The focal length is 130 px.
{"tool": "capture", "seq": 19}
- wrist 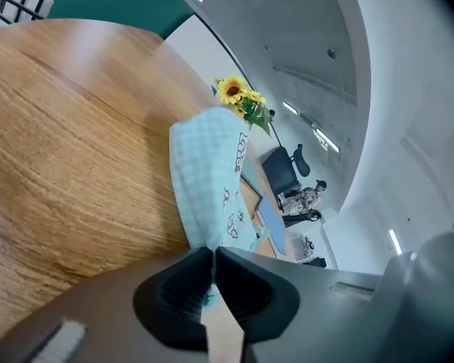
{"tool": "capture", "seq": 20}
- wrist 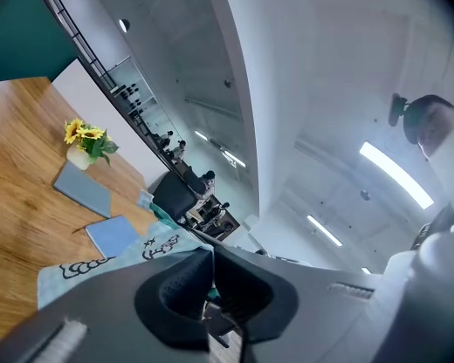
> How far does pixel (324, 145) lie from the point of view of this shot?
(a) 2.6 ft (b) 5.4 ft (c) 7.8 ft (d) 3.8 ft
(c) 7.8 ft
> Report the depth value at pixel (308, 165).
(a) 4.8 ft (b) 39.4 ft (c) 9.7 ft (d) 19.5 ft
(c) 9.7 ft
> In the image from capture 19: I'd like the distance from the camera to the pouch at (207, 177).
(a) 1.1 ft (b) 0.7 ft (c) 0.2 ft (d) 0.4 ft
(d) 0.4 ft
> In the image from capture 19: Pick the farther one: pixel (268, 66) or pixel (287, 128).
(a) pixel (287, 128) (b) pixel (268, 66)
(a) pixel (287, 128)
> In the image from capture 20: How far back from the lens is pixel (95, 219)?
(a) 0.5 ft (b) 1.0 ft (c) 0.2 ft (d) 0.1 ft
(b) 1.0 ft
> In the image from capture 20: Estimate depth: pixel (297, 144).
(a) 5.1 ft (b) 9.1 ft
(b) 9.1 ft
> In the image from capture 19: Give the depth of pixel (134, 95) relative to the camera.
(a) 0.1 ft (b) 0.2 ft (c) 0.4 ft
(c) 0.4 ft
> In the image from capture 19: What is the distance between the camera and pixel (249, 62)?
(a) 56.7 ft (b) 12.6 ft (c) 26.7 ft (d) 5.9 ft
(b) 12.6 ft
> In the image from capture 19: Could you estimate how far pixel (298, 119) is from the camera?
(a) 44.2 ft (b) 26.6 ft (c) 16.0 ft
(c) 16.0 ft
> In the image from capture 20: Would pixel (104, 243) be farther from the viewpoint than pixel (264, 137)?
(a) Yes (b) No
(b) No
